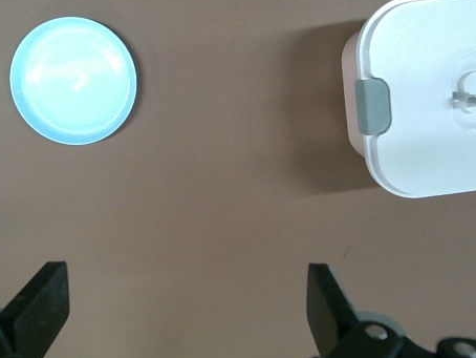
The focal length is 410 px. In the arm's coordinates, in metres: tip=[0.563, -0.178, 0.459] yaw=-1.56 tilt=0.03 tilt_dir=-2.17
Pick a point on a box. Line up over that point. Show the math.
Box: pixel (461, 86)
Going straight down, the gripper lands at: (199, 141)
Offset right in the image ≈ 0.307 m
Offset up in the image ≈ 0.077 m
Image right, in the arm's axes = (cos(yaw), sin(yaw)) = (cos(-1.56), sin(-1.56)) = (0.011, -1.000)
Image up, in the arm's axes = (-sin(yaw), cos(yaw)) = (1.000, 0.011)
Move = offset right × image right + offset up × image up = 0.307 × (0.011, -1.000) + 0.077 × (1.000, 0.011) = (0.080, -0.306) m
Target = tip + move = (0.563, -0.178) + (0.080, -0.306) = (0.643, -0.484) m
Distance to move = √(0.080² + (-0.306)²) = 0.316 m
Lined up before moving (within 0.02 m)? 0.316 ≥ 0.02, so no
